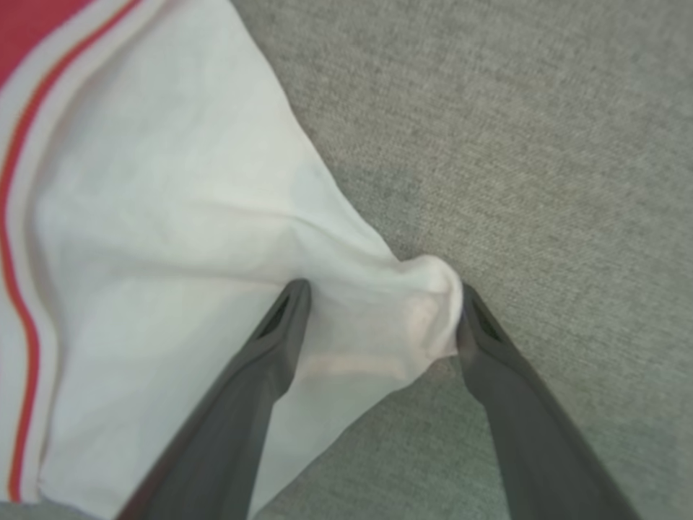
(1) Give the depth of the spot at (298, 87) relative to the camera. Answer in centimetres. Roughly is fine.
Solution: Somewhere near 9 cm.
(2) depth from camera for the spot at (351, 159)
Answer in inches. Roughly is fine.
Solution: About 4 in.
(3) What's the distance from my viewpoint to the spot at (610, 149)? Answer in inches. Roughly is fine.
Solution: It's 3 in away.
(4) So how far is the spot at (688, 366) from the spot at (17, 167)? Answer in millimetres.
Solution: 187 mm
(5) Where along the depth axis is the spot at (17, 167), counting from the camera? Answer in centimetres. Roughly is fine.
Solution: About 9 cm.
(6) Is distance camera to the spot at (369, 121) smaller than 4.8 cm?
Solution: No.
